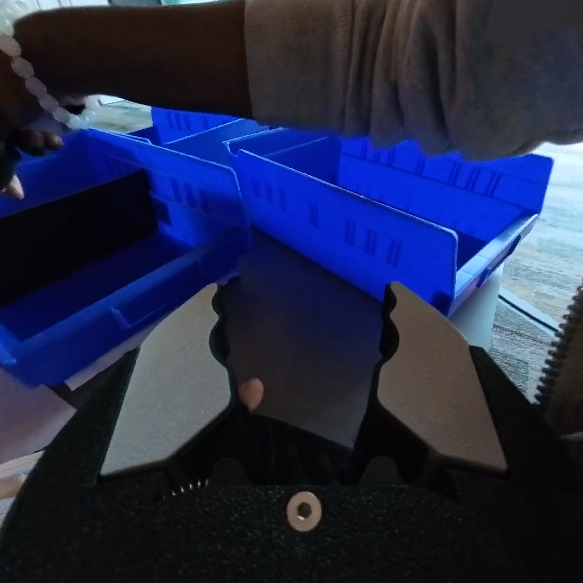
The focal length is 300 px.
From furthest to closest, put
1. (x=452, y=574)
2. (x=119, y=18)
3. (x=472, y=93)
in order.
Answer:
(x=119, y=18), (x=472, y=93), (x=452, y=574)

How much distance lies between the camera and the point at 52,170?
39.7 cm

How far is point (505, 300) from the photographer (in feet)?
4.088

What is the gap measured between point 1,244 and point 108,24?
0.202 meters

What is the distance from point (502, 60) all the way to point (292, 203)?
7.47 inches

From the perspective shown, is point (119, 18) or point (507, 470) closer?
point (507, 470)

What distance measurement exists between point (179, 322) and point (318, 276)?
232 millimetres

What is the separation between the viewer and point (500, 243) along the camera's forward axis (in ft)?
0.884

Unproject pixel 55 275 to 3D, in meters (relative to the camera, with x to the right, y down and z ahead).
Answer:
(-0.240, -0.016, 0.319)

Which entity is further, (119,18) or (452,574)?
(119,18)

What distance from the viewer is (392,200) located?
443 mm

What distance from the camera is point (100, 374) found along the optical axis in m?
0.239

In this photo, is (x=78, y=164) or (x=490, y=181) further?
(x=78, y=164)

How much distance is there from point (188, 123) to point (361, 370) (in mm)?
569

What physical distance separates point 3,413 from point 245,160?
0.969 ft

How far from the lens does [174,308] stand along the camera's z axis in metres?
0.268

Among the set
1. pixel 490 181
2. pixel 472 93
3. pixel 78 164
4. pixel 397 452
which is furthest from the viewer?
pixel 78 164

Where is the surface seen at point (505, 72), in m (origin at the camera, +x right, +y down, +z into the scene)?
(0.120, -0.123, 0.167)

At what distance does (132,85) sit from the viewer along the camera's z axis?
8.61 inches

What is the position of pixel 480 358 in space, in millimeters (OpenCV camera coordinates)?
(53, 19, 81)

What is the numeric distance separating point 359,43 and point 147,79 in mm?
144

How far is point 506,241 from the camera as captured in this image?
0.270 m

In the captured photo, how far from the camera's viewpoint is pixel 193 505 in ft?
0.164
